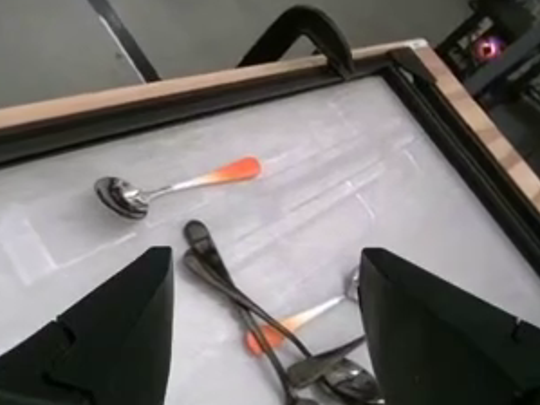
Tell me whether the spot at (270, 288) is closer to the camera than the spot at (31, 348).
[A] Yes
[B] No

[B]

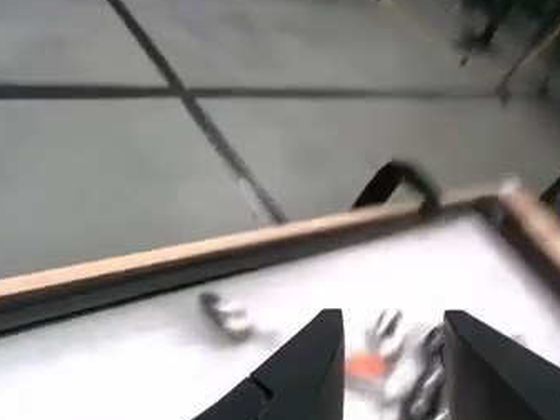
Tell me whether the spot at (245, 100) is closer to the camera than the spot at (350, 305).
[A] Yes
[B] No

[B]

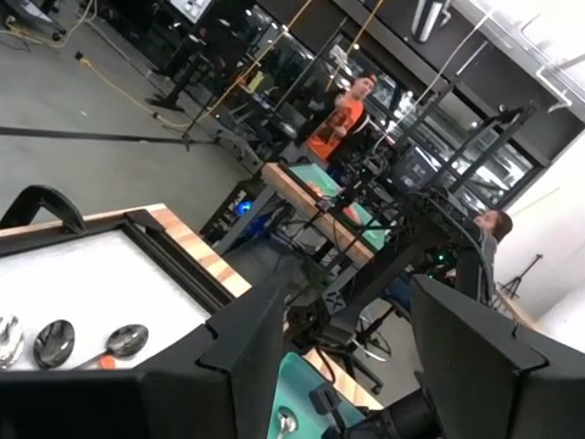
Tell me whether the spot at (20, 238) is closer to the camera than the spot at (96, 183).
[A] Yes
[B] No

[A]

